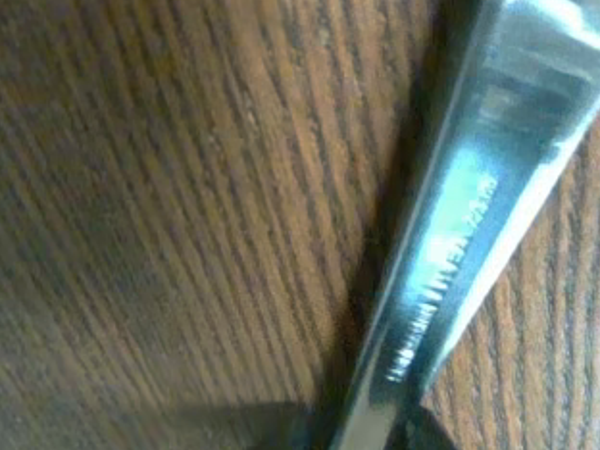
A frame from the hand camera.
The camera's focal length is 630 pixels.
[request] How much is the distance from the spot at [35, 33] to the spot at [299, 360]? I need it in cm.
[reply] Straight line: 5.4 centimeters.
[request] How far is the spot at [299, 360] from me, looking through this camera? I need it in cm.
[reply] I'd estimate 9.0 centimeters.
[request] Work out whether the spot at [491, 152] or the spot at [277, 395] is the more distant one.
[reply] The spot at [277, 395].
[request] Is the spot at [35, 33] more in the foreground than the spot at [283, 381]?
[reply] Yes.
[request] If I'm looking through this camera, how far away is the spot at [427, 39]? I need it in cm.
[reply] 6.5 centimeters.
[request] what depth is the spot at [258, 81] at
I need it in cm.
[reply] It's roughly 6.9 centimeters from the lens.
